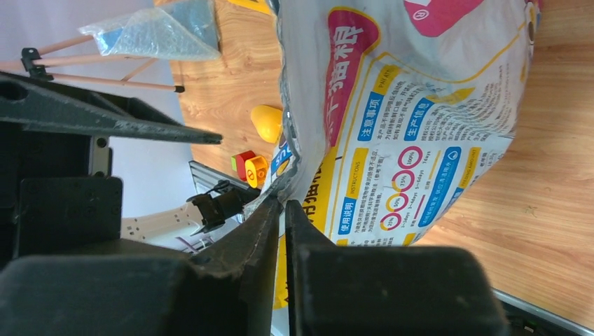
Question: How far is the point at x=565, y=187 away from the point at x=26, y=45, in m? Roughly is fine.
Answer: Just about 1.00 m.

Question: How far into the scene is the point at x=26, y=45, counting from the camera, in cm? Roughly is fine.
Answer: I'd estimate 69 cm.

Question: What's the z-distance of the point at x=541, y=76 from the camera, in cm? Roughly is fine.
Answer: The point at x=541, y=76 sits about 25 cm away.

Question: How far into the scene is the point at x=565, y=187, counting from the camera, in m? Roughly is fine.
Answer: That's 0.27 m.

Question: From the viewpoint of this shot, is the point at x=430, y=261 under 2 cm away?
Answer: no

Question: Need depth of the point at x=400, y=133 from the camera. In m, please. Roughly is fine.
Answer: Maybe 0.18 m.

